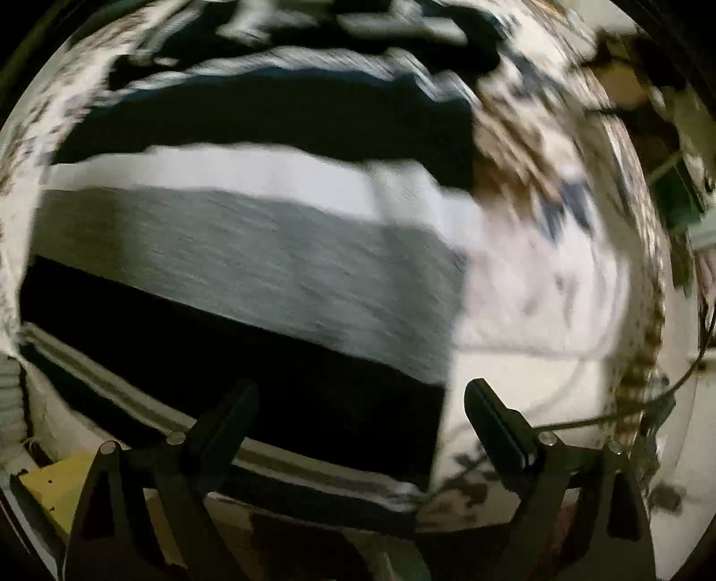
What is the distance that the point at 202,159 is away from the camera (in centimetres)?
12.6

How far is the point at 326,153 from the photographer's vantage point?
0.130 metres

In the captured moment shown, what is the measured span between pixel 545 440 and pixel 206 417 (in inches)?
4.41

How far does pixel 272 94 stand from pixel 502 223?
0.164m

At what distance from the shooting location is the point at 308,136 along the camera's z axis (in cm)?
13.0

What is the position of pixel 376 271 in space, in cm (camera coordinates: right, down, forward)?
(0.9, -1.6, 13.1)

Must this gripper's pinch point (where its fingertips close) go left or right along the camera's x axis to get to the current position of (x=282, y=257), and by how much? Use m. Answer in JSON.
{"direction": "left", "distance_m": 0.037}

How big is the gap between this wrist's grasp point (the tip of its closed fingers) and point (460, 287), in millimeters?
69

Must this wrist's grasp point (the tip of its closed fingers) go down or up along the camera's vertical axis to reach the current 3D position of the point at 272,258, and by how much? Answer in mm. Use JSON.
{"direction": "up", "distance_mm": 58}

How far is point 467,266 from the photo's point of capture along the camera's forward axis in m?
0.131

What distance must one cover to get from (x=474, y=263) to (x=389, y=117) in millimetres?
99

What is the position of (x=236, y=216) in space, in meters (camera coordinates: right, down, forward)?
(-0.062, -0.046, 0.125)

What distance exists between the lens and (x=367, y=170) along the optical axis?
0.129 m

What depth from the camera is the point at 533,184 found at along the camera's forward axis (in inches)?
5.32

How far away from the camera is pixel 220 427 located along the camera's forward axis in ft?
0.243

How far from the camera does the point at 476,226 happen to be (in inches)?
5.17

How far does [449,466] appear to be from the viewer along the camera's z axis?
0.446ft

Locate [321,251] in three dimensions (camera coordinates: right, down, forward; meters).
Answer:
(-0.017, -0.026, 0.130)

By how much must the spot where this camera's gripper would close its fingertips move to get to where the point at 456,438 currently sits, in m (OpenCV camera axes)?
(0.058, 0.043, 0.005)

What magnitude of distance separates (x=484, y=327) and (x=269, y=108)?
183 millimetres

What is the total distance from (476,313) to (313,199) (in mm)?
103

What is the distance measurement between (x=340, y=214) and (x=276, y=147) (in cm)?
5.7
